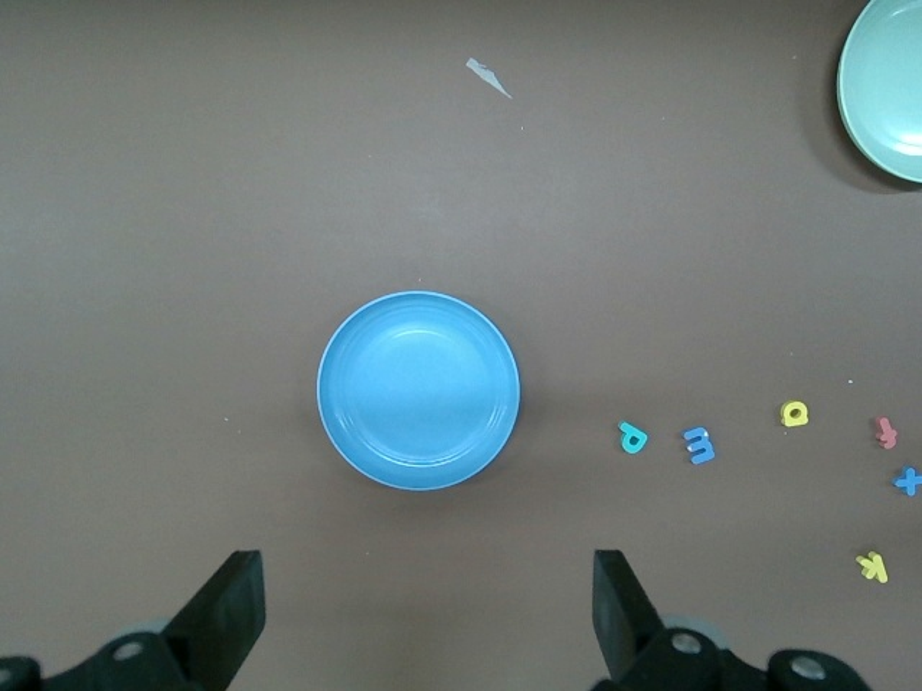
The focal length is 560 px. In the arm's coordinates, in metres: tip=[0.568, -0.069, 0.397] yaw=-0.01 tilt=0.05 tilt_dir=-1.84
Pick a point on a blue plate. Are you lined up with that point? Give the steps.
Blue plate: at (418, 380)
Going straight down, the gripper lands at: (461, 358)
Offset right in the image: about -0.043 m
Offset up in the image: about -0.022 m
Image right, in the arm's axes = (cos(yaw), sin(yaw)) = (cos(-0.01), sin(-0.01)) = (1.000, -0.010)
Image up, in the arm's axes = (-sin(yaw), cos(yaw)) = (0.010, 1.000)
Move = offset right * image right + offset up * image up = -0.043 * (1.000, -0.010) + (-0.022) * (0.010, 1.000) = (-0.043, -0.022) m
Goal = tip + move = (0.568, -0.069) + (-0.043, -0.022) = (0.525, -0.091) m
Length of the move = sqrt((-0.043)^2 + (-0.022)^2) = 0.048 m
Lined up (within 0.02 m)? 0.048 >= 0.02, so no
